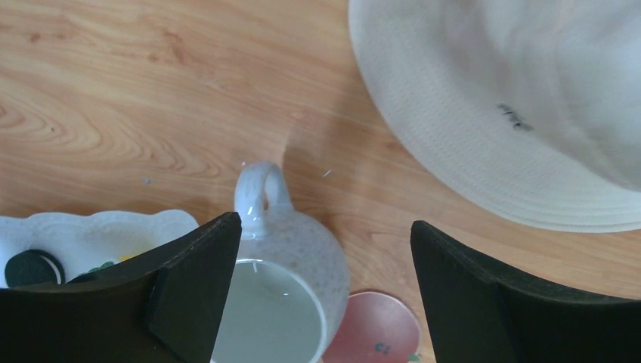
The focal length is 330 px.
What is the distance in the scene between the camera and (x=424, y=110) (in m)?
0.223

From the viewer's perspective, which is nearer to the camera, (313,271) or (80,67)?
(313,271)

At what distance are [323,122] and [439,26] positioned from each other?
0.097 meters

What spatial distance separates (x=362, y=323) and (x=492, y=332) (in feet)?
0.664

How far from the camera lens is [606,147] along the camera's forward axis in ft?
0.415

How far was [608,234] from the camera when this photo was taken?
0.757ft

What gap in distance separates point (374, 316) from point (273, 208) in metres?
0.126

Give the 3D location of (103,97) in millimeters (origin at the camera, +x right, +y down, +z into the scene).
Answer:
(-174, -68, 252)

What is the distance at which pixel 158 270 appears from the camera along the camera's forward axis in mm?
82

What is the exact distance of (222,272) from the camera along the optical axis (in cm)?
12.7

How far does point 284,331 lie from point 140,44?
0.750 ft

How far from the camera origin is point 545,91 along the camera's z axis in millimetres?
126

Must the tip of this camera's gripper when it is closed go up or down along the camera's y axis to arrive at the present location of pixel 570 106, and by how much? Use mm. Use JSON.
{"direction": "up", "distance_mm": 48}

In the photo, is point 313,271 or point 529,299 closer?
point 529,299

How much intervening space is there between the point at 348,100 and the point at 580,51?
0.468 ft

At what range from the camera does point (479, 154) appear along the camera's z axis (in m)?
0.225

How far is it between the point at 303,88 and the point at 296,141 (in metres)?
0.038

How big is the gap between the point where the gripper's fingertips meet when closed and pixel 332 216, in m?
0.101

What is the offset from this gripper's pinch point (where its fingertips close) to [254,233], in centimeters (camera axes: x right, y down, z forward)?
(-3.8, 0.8, 2.7)

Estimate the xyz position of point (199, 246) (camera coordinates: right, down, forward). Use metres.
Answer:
(-0.040, 0.020, 0.104)

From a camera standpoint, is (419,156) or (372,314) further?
(372,314)

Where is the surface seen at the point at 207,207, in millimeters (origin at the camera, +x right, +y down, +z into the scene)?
(-95, 18, 259)

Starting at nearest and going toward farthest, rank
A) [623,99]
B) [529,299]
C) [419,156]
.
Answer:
[529,299] < [623,99] < [419,156]

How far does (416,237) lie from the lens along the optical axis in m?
0.142

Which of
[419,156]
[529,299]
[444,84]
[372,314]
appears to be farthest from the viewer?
[372,314]

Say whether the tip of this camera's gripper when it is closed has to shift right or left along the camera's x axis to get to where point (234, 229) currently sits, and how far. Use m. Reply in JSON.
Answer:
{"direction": "left", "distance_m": 0.040}

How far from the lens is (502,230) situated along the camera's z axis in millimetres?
238
